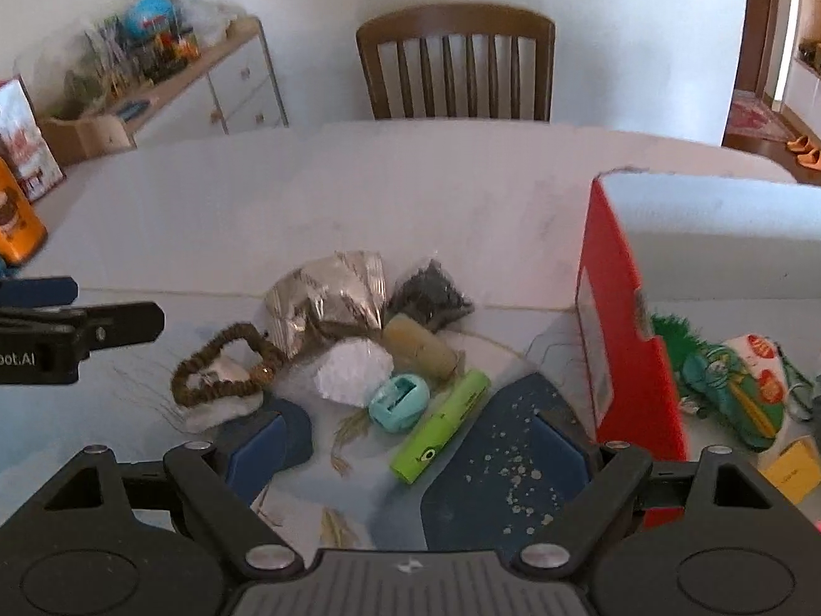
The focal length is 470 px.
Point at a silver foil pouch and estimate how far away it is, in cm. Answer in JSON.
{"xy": [326, 297], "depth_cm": 30.5}
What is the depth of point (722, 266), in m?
0.287
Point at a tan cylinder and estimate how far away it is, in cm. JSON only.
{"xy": [420, 347], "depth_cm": 29.2}
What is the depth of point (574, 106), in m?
1.126
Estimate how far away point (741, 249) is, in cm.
27.4
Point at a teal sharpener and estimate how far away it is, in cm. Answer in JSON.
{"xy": [399, 404], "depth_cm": 27.2}
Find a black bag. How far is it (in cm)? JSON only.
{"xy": [429, 294], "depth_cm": 32.1}
